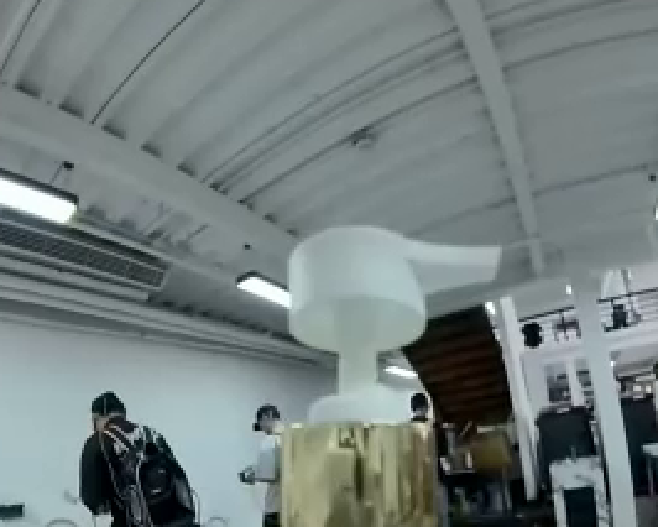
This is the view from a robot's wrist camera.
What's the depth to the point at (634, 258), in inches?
127.9 in
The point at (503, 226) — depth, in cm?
317.1 cm
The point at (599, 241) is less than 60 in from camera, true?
no
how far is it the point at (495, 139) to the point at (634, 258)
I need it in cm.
235.8 cm
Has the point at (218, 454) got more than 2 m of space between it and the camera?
yes
